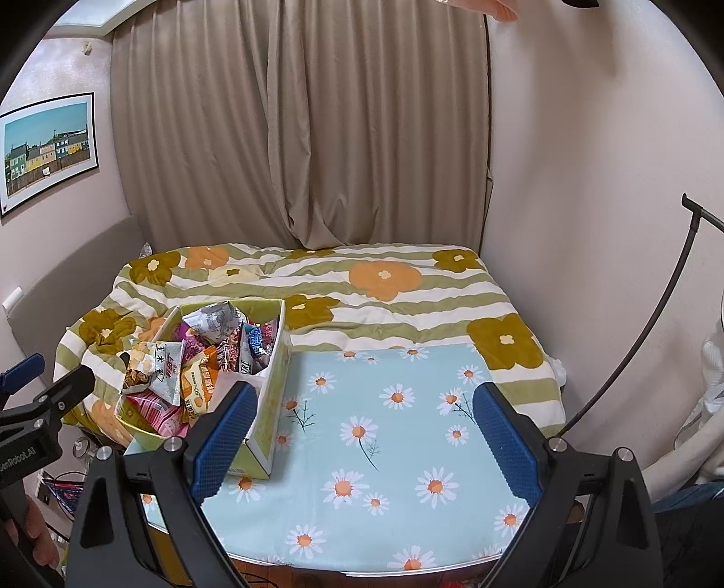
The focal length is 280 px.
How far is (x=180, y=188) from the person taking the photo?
1.263m

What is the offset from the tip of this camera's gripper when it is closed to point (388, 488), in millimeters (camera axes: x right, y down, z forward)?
(36, 220, 206)

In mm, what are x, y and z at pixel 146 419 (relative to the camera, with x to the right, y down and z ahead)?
(-349, 179, 319)

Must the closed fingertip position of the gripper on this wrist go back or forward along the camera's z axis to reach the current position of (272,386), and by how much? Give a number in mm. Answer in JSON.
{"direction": "forward", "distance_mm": 260}

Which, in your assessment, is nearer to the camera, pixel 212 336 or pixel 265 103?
pixel 212 336

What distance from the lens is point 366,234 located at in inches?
61.00

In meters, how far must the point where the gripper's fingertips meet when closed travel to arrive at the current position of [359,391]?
0.376

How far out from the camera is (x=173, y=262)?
1.169 metres

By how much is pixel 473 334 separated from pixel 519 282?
19.82 inches

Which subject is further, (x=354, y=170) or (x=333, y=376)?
(x=354, y=170)

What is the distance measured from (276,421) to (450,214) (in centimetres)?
146.1

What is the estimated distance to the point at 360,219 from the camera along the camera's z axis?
4.811ft

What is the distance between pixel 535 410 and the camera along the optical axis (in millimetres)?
618

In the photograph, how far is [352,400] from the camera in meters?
0.472

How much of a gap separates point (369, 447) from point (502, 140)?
4.757 feet

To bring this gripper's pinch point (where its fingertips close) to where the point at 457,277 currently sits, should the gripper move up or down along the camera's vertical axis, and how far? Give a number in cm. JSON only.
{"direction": "up", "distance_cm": 17.2}

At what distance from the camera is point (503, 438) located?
88 millimetres

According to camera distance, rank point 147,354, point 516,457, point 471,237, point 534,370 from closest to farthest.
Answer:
point 516,457 → point 147,354 → point 534,370 → point 471,237

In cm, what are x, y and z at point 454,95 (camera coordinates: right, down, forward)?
(47.6, -110.7, 106.4)

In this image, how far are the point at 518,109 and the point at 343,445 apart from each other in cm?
142.9

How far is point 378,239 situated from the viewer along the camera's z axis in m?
1.580

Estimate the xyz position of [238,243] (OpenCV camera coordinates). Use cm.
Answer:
(-75.5, -40.1, 154.2)

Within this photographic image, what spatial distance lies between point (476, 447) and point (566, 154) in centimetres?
99.4

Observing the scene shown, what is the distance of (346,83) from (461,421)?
4.744 ft

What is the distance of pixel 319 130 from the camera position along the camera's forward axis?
44.94 inches

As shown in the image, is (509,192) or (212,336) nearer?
(212,336)

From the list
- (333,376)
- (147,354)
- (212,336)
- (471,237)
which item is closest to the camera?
(147,354)
